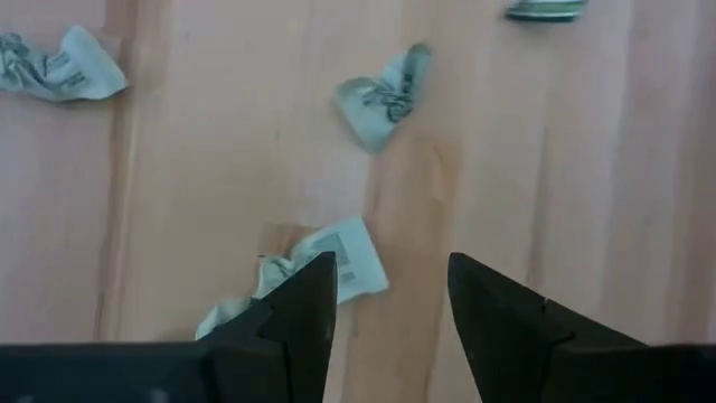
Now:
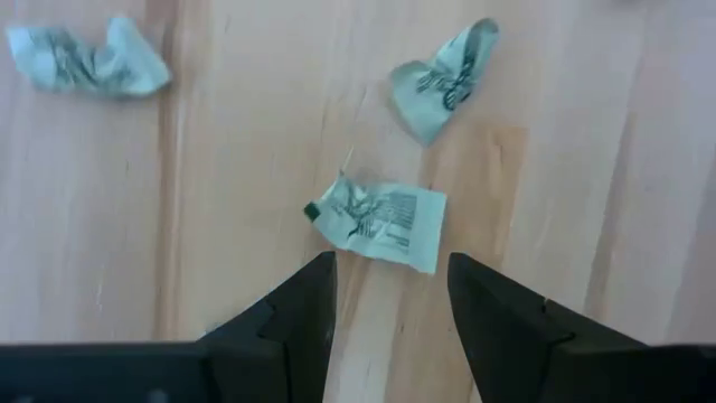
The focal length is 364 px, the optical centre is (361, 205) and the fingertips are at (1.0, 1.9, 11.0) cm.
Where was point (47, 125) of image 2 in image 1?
out of view
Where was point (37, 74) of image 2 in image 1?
out of view
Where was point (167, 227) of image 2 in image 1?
[114, 233]
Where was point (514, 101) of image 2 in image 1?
[449, 117]
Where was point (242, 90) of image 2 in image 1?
[198, 99]
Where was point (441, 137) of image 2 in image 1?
[387, 146]
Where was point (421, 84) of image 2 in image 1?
[366, 98]
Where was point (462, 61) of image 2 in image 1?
[401, 79]
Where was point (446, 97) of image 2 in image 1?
[390, 111]
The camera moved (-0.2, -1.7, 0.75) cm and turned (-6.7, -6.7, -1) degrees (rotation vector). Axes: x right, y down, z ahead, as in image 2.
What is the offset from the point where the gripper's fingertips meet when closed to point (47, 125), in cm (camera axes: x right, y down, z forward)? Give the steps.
In image 1: out of view, so can't triangulate
Estimated depth: about 13.9 cm
Right of the camera: about -12.2 cm
Down from the camera: about -3.1 cm
Offset = (right, down, depth) - fingertips = (-12.2, -3.1, 13.9) - (1.0, 1.9, 11.0) = (-13.2, -5.0, 2.9) cm
If I closed now, would that point be between the fingertips? no
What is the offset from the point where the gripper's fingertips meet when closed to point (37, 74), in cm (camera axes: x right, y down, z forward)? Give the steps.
In image 1: out of view, so can't triangulate
Estimated depth: about 13.0 cm
Right of the camera: about -11.7 cm
Down from the camera: about -4.8 cm
Offset = (right, down, depth) - fingertips = (-11.7, -4.8, 13.0) - (1.0, 1.9, 11.0) = (-12.7, -6.7, 2.0) cm
If I closed now, would that point be between the fingertips? no
